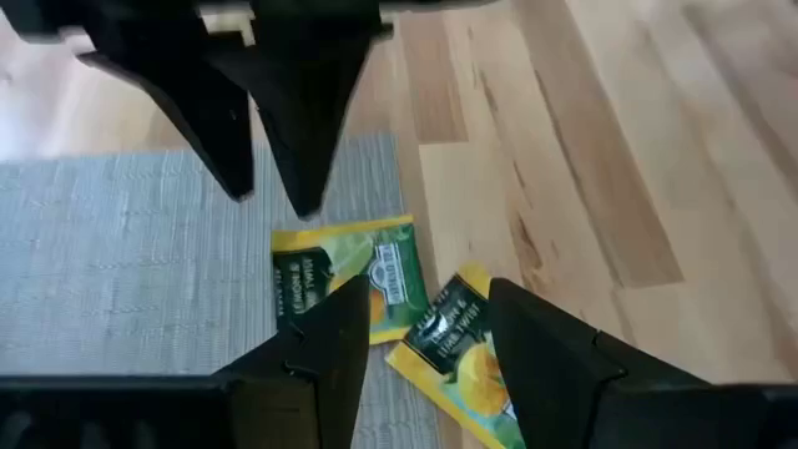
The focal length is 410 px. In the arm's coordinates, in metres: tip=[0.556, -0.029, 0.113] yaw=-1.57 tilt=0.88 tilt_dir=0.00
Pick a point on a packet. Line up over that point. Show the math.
Packet: at (444, 354)
Where the gripper would land: (422, 369)
Gap right in the image ≈ 0.011 m
Gap up in the image ≈ 0.007 m
Image right, in the arm's axes = (cos(yaw), sin(yaw)) = (cos(-1.57), sin(-1.57)) = (0.001, -1.000)
Image up, in the arm's axes = (-sin(yaw), cos(yaw)) = (1.000, 0.001)
Move = gap right × image right + gap up × image up = 0.011 × (0.001, -1.000) + 0.007 × (1.000, 0.001) = (0.007, -0.011) m
Target = tip + move = (0.556, -0.029) + (0.007, -0.011) = (0.563, -0.040) m
Length of the move = √(0.007² + (-0.011)²) = 0.013 m
Lined up before the move (within 0.02 m)? 0.013 < 0.02, so yes
